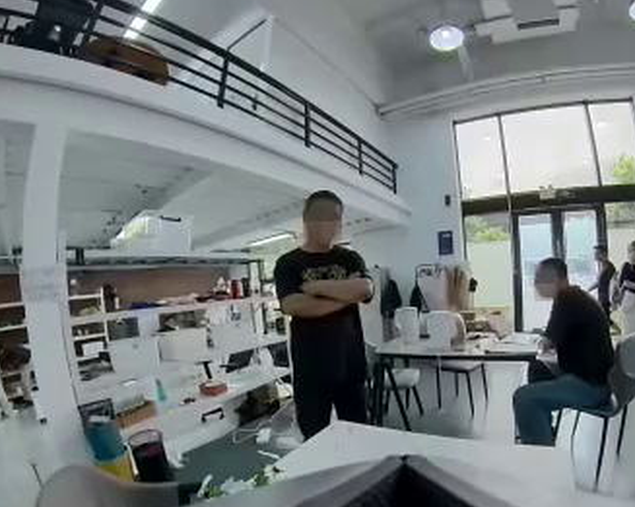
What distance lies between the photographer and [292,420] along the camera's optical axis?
8.275ft

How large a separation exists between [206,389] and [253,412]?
21.60 inches

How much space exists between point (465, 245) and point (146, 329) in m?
7.188

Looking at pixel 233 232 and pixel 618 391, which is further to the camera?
pixel 233 232

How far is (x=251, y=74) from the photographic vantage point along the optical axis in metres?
3.432

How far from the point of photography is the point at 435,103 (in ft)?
17.252

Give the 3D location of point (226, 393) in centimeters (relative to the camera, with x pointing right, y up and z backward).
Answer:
(-87.4, -121.5, -250.2)

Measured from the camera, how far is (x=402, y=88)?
19.150 ft

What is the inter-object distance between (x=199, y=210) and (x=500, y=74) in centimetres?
563.8

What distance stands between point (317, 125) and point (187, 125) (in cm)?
213.3

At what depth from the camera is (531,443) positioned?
1.132 m

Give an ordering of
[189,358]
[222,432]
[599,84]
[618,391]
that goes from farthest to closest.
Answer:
1. [599,84]
2. [222,432]
3. [189,358]
4. [618,391]

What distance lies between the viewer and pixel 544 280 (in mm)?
1339

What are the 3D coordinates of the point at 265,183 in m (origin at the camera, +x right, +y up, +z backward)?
(-0.571, 0.752, -3.284)

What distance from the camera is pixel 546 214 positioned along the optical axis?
4.125 metres

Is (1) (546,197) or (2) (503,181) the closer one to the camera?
(1) (546,197)

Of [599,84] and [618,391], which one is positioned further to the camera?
[599,84]

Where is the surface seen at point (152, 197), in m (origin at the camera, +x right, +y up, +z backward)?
(-2.168, 0.775, -3.873)

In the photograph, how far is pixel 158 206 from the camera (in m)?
3.852

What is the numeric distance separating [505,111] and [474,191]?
174.5cm

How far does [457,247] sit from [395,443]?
490.2cm

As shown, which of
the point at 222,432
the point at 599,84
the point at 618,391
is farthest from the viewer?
the point at 599,84

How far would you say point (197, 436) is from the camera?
8.902 ft
